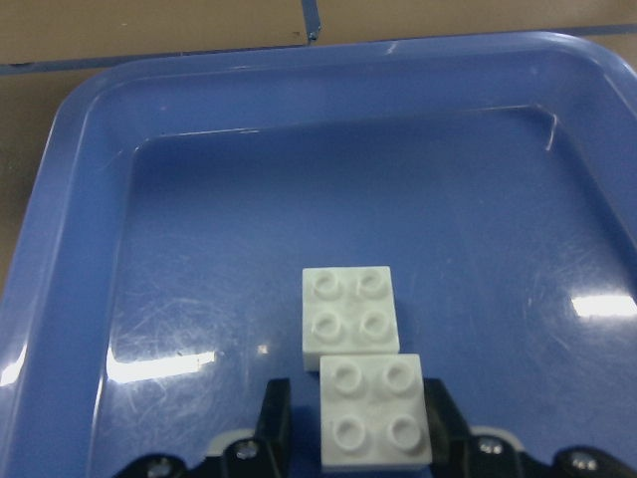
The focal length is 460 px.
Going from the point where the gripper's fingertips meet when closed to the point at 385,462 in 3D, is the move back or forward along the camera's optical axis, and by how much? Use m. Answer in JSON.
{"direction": "back", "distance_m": 0.029}

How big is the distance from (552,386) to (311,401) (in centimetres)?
8.6

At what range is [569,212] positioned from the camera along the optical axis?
207 millimetres

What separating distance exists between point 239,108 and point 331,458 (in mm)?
167

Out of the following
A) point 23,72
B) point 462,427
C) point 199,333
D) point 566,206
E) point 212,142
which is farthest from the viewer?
point 23,72

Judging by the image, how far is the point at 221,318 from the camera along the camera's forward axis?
18.0cm

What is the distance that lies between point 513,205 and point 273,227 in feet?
0.356

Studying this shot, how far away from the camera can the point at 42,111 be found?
24.9cm

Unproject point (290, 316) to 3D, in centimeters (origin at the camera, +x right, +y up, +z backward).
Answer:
(-1.2, -3.0, -18.0)

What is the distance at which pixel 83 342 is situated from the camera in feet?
0.551

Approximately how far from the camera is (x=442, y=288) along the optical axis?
0.611 feet

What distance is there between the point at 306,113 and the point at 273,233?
0.236 ft

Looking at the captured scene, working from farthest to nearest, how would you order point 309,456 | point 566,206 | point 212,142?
point 212,142 > point 566,206 > point 309,456

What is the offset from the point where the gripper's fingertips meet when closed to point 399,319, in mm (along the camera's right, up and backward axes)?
(19, 27, -19)

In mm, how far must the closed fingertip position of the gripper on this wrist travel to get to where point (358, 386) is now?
24

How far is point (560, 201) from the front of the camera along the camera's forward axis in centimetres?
21.0

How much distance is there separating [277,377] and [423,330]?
2.27 inches

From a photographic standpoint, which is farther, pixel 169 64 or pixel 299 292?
pixel 169 64

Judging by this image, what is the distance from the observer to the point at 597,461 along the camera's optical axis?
3.96 inches

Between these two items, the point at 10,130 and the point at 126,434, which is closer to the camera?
the point at 126,434

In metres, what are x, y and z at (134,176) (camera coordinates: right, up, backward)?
(-0.089, 0.030, -0.222)

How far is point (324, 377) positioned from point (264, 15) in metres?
0.247

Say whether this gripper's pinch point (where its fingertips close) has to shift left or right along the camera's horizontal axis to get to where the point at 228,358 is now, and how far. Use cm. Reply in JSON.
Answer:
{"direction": "left", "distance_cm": 4.6}

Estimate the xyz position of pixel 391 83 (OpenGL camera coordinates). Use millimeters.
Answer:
(35, 78, -231)

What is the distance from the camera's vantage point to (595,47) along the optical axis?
22.6 centimetres

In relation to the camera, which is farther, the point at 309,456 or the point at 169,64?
the point at 169,64

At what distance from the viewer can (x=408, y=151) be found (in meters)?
0.228
